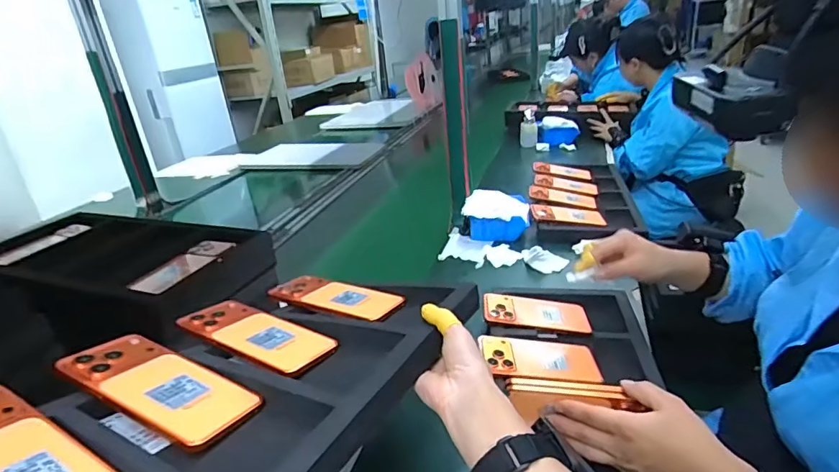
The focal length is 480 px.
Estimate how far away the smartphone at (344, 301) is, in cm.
58.8
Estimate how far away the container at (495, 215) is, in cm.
100.7
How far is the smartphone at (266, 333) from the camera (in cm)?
49.1
